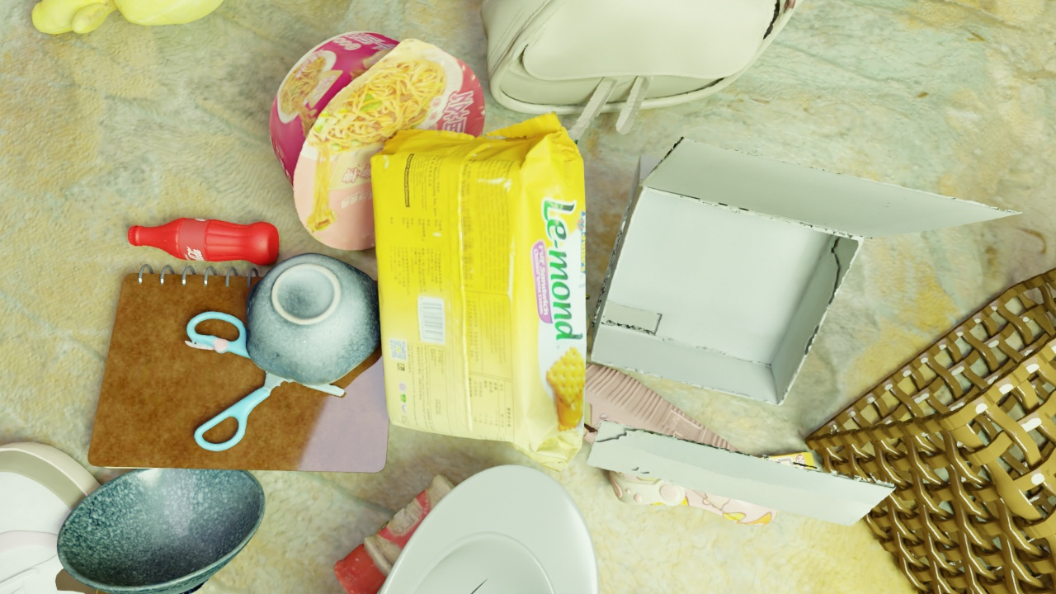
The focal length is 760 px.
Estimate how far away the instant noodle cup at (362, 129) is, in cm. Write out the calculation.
Edge pixels: (465, 64), (305, 230)
Actual size across the line of sight ≈ 18.4 cm
Size in pixels = sqrt((465 - 305)^2 + (230 - 64)^2) = 231 px
Depth = focal length * actual size / size in pixels = 760 * 18.4 / 231 = 60.5 cm
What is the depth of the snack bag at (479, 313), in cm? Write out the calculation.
Edge pixels: (540, 116), (558, 470)
Actual size across the line of sight ≈ 25.3 cm
Size in pixels = sqrt((558 - 540)^2 + (470 - 116)^2) = 354 px
Depth = focal length * actual size / size in pixels = 760 * 25.3 / 354 = 54.3 cm
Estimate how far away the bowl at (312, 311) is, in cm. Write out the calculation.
Edge pixels: (246, 319), (379, 319)
Actual size across the line of sight ≈ 10.2 cm
Size in pixels = 379 - 246 = 133 px
Depth = focal length * actual size / size in pixels = 760 * 10.2 / 133 = 58.3 cm
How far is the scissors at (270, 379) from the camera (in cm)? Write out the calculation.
Edge pixels: (187, 326), (344, 394)
Actual size across the line of sight ≈ 13.4 cm
Size in pixels = sqrt((344 - 187)^2 + (394 - 326)^2) = 171 px
Depth = focal length * actual size / size in pixels = 760 * 13.4 / 171 = 59.6 cm
